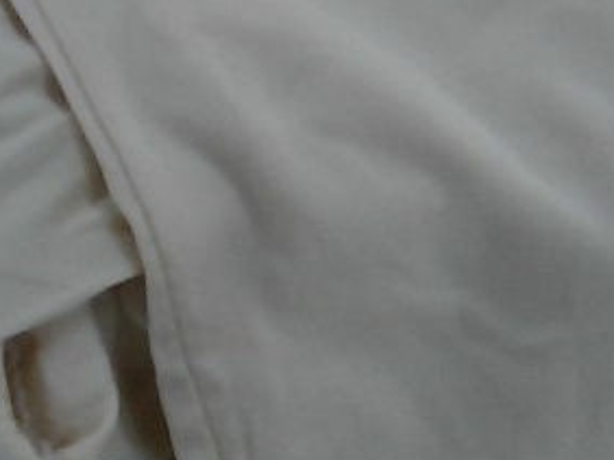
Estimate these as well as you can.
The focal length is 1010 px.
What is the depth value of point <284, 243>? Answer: about 6.7 inches
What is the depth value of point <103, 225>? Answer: about 6.4 inches
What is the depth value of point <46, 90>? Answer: about 6.6 inches
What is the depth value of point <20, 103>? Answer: about 6.5 inches
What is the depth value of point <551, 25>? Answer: about 7.5 inches
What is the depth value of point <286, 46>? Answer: about 7.0 inches
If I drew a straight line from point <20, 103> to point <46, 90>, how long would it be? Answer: about 0.2 inches
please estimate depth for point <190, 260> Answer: about 6.5 inches
